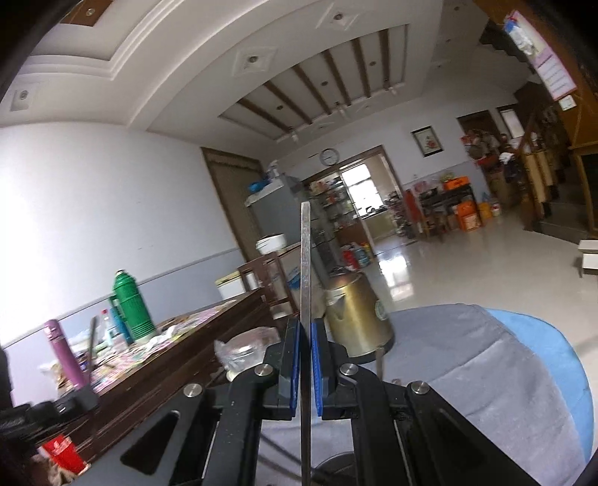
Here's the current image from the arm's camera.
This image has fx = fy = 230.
- point [444, 199]-point [411, 290] closer to camera: point [411, 290]
- point [176, 389]-point [396, 87] closer to camera: point [176, 389]
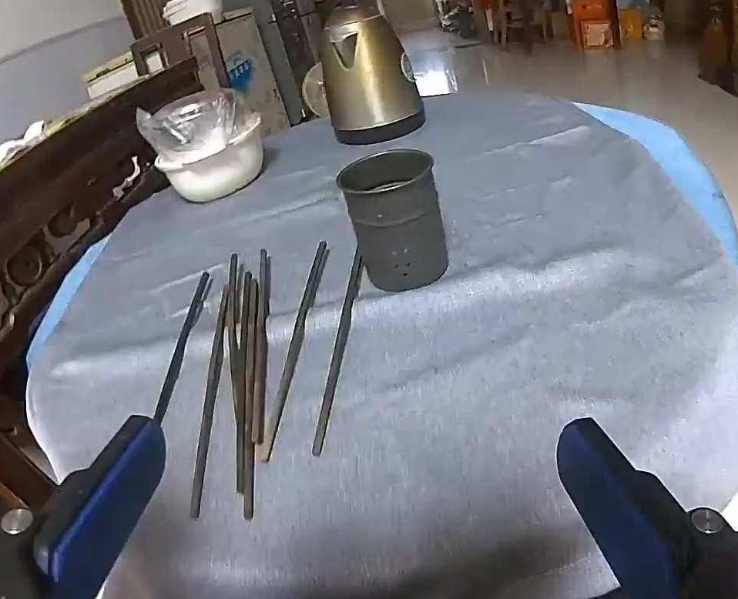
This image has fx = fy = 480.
- point [610, 71]-point [511, 561] closer to camera: point [511, 561]
- point [203, 298]-point [601, 18] closer to camera: point [203, 298]
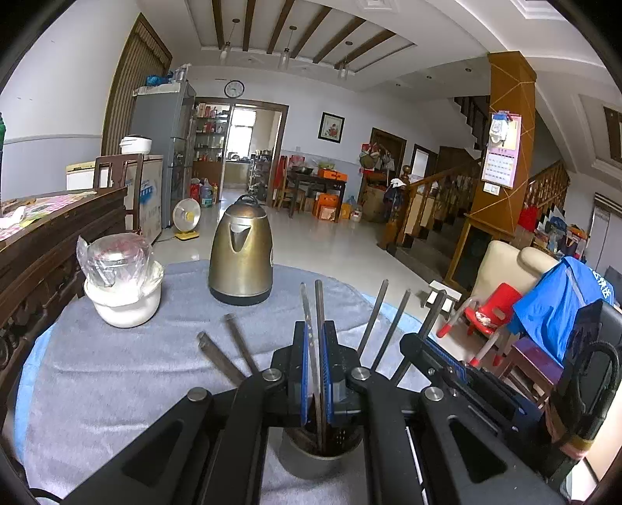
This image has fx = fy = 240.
- point [427, 276]-point [328, 138] closer to camera: point [427, 276]
- point [233, 135]-point [172, 168] closer to camera: point [172, 168]
